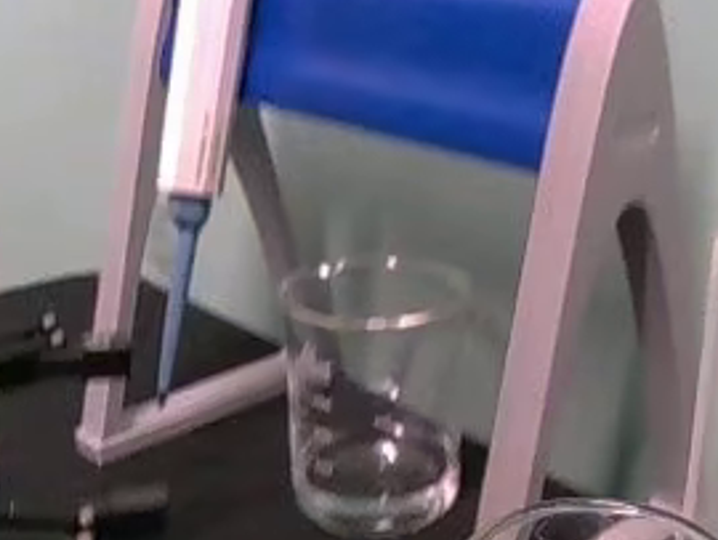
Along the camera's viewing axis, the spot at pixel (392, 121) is 17in out.
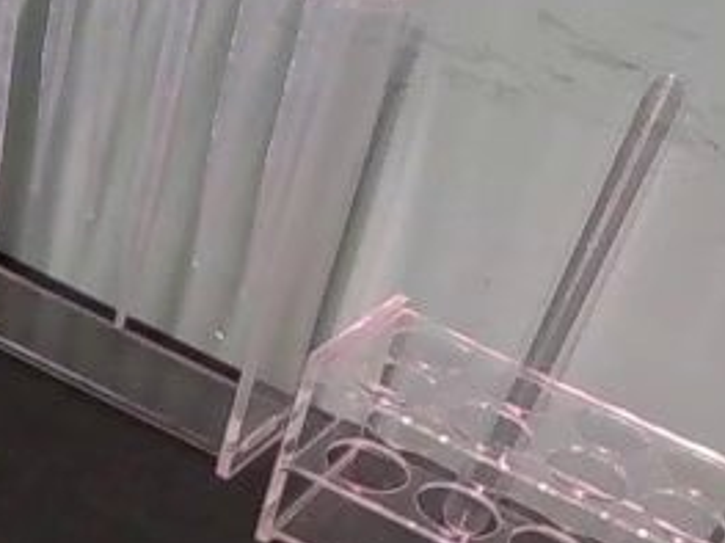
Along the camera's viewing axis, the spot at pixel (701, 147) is 15in out.
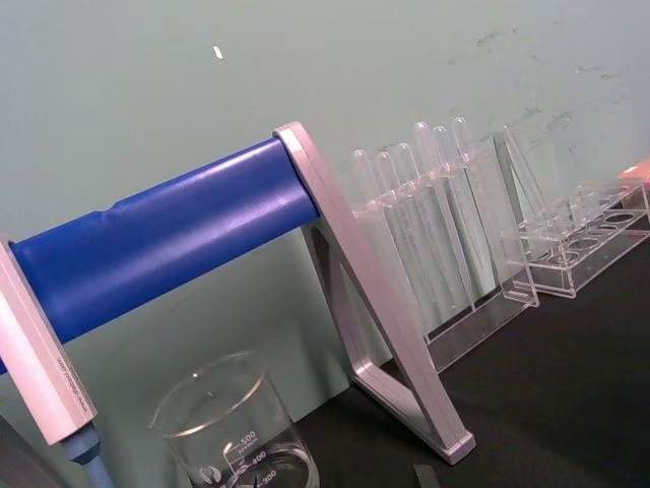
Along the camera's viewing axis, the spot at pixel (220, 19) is 15in out.
